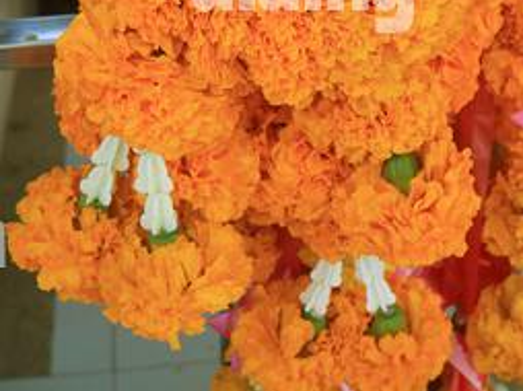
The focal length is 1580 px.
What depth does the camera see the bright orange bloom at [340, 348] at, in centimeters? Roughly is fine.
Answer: 106 centimeters.
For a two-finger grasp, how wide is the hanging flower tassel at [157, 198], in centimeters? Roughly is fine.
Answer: 2 centimeters.
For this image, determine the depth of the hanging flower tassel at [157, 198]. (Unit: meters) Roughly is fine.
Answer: 1.01 meters.
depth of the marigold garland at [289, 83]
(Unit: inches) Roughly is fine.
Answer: 38 inches.
